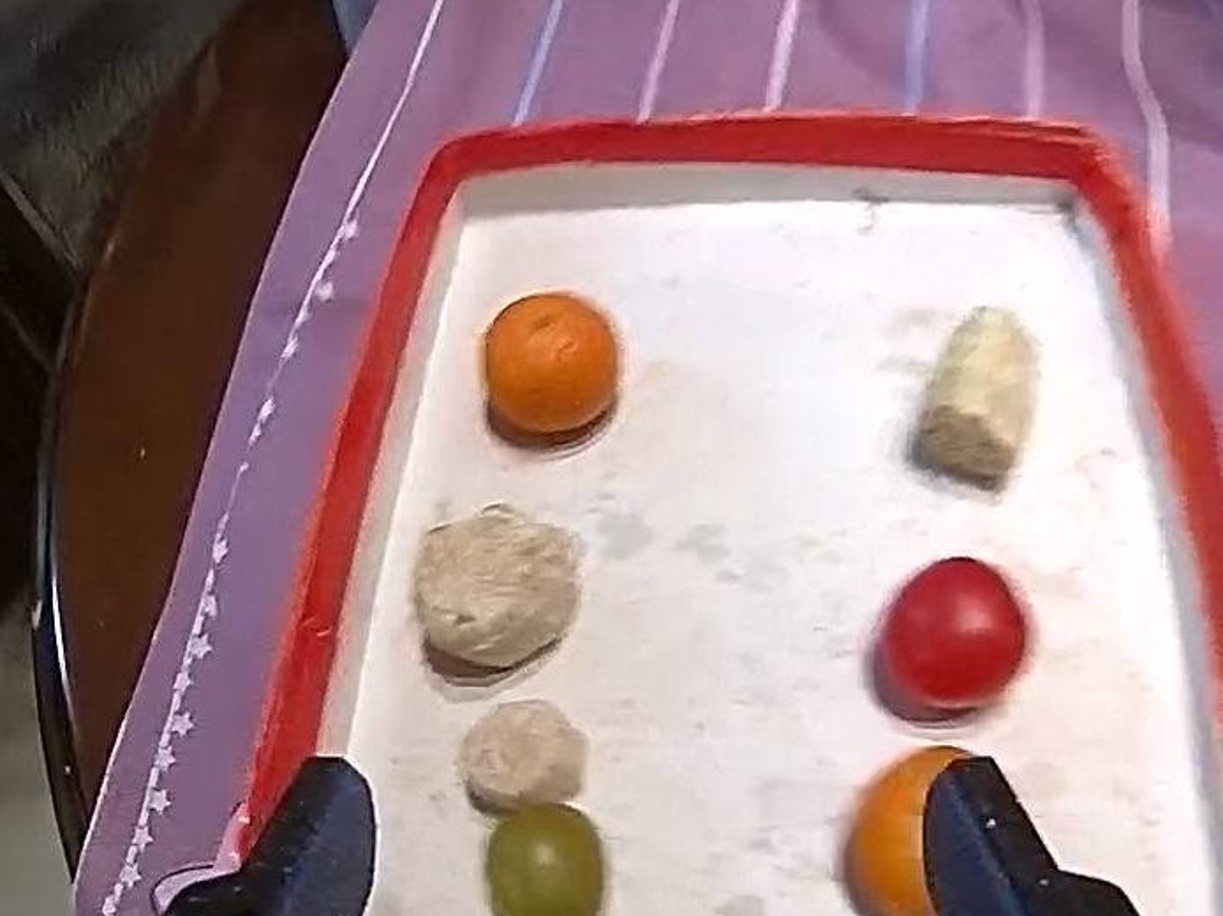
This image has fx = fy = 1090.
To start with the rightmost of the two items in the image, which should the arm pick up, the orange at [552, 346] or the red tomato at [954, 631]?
The red tomato

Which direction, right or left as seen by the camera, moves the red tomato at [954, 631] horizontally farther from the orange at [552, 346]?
Right

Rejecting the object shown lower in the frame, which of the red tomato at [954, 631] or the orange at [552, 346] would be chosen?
The orange

